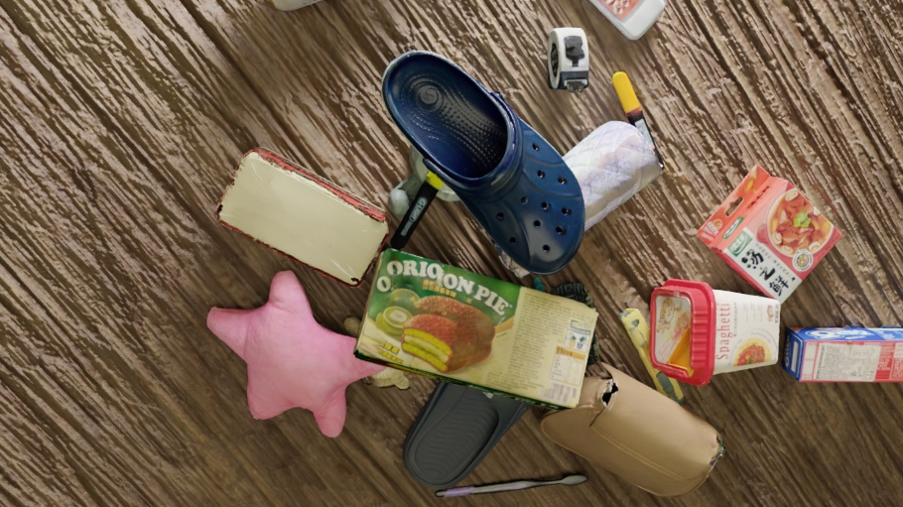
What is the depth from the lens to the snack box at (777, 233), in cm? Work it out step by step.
Edge pixels: (727, 196), (812, 270)
Physical span across the line of sight ≈ 13.3 cm
Span in the image = sqrt((812 - 727)^2 + (270 - 196)^2) = 113 px
Focal length ≈ 910 px
Depth = focal length * physical span / span in the image = 910 * 13.3 / 113 = 107.1 cm
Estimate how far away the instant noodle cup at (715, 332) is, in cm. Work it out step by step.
Edge pixels: (650, 334), (779, 334)
Physical span across the line of sight ≈ 15.0 cm
Span in the image = 779 - 650 = 129 px
Depth = focal length * physical span / span in the image = 910 * 15.0 / 129 = 105.8 cm
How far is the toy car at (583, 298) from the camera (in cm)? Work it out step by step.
Edge pixels: (556, 285), (597, 362)
Physical span across the line of sight ≈ 10.2 cm
Span in the image = sqrt((597 - 556)^2 + (362 - 285)^2) = 87 px
Depth = focal length * physical span / span in the image = 910 * 10.2 / 87 = 106.7 cm
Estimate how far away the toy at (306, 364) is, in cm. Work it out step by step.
Edge pixels: (213, 306), (337, 435)
Physical span across the line of sight ≈ 19.6 cm
Span in the image = sqrt((337 - 213)^2 + (435 - 306)^2) = 179 px
Depth = focal length * physical span / span in the image = 910 * 19.6 / 179 = 99.6 cm
